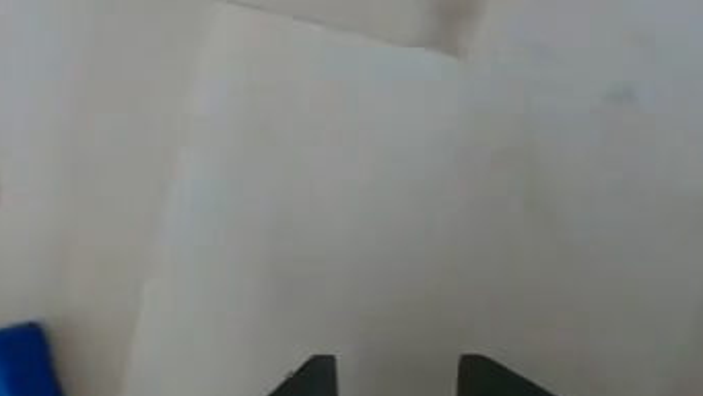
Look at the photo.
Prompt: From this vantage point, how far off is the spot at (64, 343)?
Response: The depth is 126 mm.

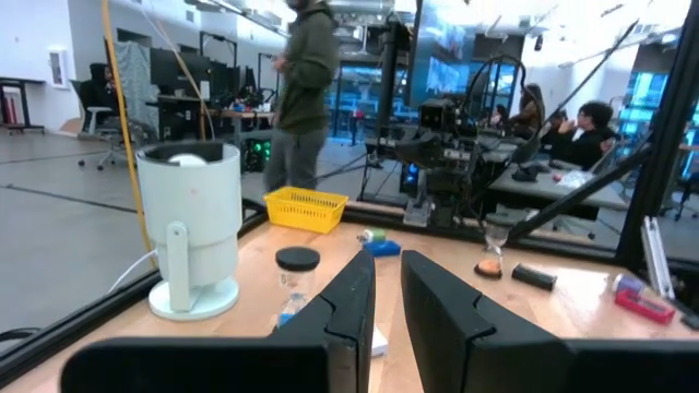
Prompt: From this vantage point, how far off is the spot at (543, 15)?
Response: The depth is 3598 mm.

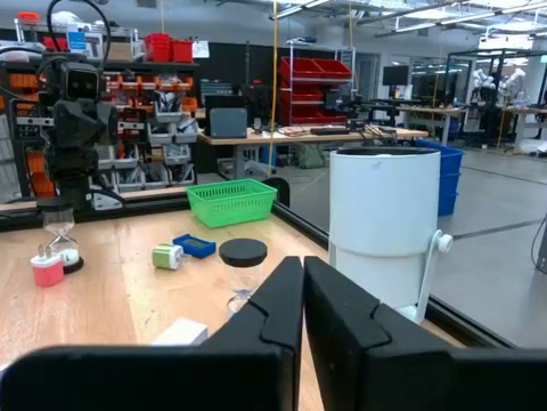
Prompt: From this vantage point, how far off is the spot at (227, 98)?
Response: The depth is 2276 mm.

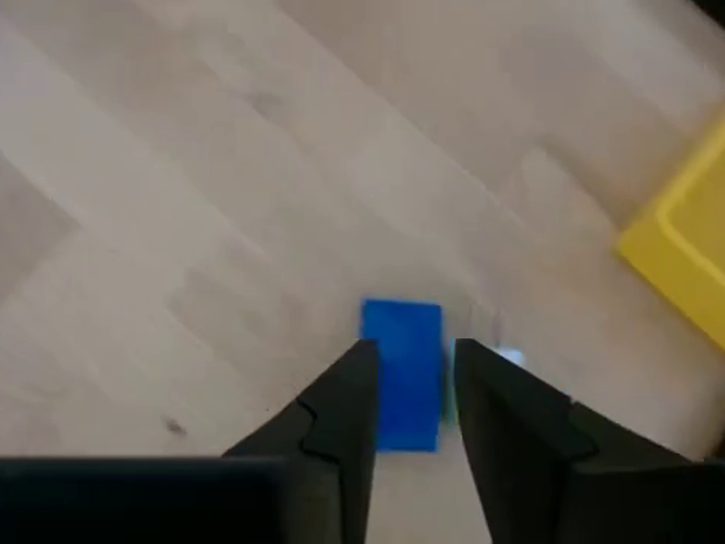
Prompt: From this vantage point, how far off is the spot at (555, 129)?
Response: The depth is 251 mm.

